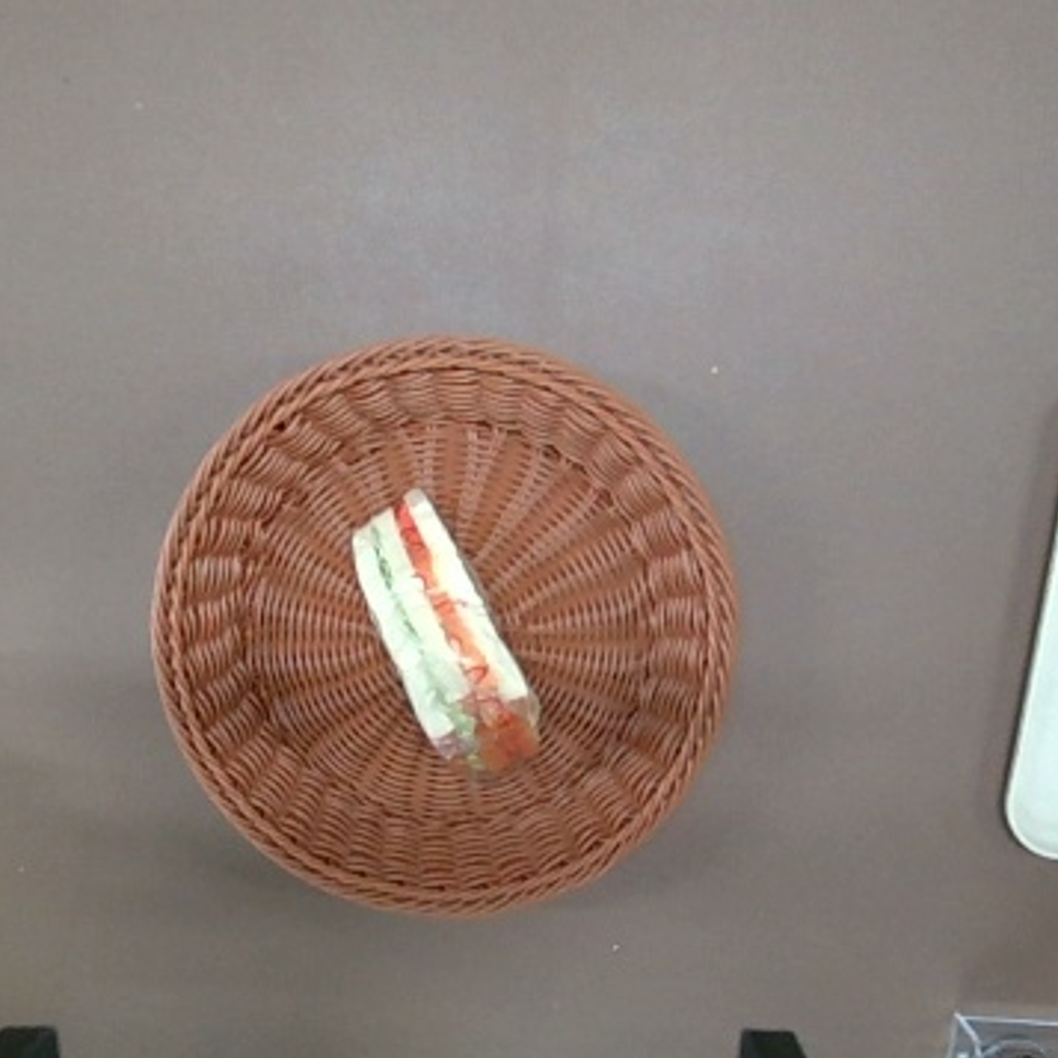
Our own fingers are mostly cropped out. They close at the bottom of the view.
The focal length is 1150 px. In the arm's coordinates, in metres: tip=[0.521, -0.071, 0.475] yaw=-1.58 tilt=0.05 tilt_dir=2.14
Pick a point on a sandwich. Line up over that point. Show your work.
Sandwich: at (448, 635)
Going straight down, the gripper lands at: (493, 639)
Offset right in the image ~ -0.021 m
Offset up in the image ~ 0.002 m
Image right, in the arm's axes = (cos(yaw), sin(yaw)) = (cos(-1.58), sin(-1.58)) = (-0.009, -1.000)
Image up, in the arm's axes = (-sin(yaw), cos(yaw)) = (1.000, -0.009)
Move = offset right * image right + offset up * image up = -0.021 * (-0.009, -1.000) + 0.002 * (1.000, -0.009) = (0.002, 0.021) m
Goal = tip + move = (0.521, -0.071) + (0.002, 0.021) = (0.523, -0.050) m
Length of the move = sqrt(0.002**2 + 0.021**2) = 0.021 m
Lined up already (within 0.02 m)? 0.021 >= 0.02, so no
